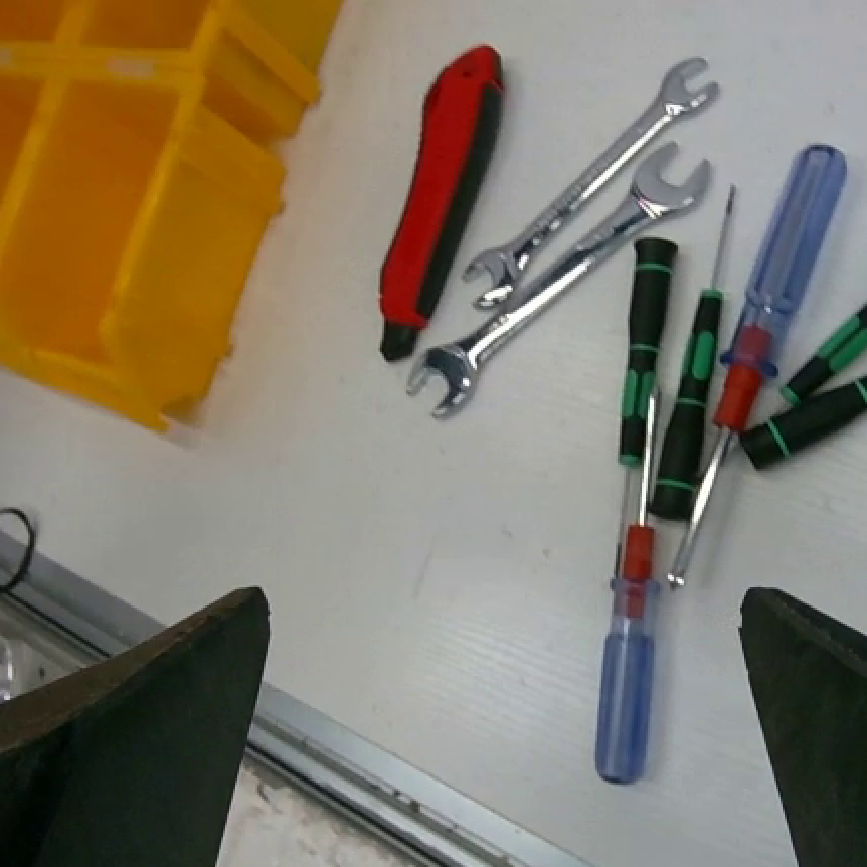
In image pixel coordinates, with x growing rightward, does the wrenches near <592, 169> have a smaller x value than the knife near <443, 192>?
No.
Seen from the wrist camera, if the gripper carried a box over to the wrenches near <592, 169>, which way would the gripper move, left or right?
Right.
